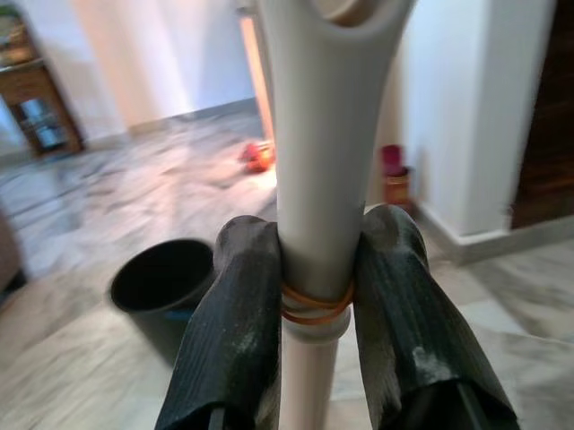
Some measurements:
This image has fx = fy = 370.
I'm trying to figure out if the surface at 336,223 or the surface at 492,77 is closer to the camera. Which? The surface at 336,223
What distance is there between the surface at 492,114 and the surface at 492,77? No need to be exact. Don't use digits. Nine centimetres
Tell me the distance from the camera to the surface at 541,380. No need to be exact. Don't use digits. Eighty-three centimetres
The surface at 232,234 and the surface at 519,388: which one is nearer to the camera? The surface at 232,234
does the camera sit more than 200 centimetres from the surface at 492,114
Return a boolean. False
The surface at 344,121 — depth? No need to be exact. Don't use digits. Six centimetres
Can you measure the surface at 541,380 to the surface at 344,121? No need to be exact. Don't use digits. One hundred two centimetres
